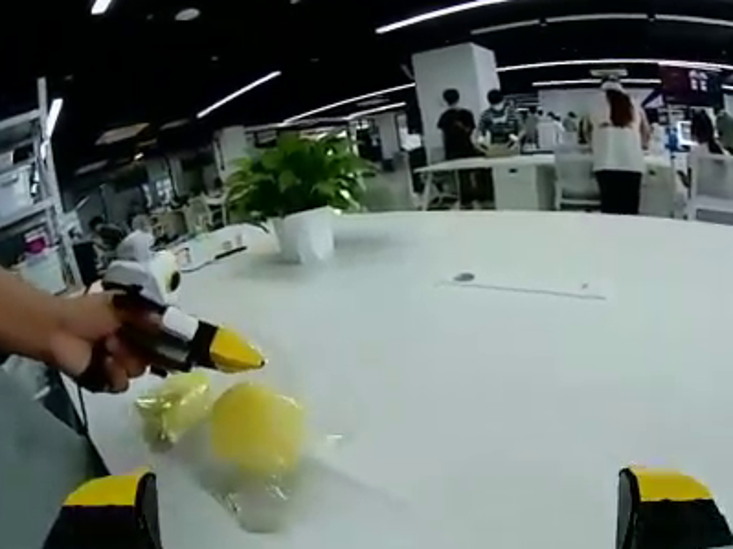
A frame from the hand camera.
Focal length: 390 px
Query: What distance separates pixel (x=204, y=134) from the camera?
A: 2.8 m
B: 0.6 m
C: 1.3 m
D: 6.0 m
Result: D
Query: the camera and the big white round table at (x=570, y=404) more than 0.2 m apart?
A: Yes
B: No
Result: A
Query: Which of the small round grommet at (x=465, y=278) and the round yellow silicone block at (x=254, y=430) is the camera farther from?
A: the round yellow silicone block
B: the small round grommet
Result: B
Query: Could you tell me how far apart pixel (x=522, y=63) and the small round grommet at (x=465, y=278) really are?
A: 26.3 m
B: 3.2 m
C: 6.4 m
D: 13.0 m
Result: C
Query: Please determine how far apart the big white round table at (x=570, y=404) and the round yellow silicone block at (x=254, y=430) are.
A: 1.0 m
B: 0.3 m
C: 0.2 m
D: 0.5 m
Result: B
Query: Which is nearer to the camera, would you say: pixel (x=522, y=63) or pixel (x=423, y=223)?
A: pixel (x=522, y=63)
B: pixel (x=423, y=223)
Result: B
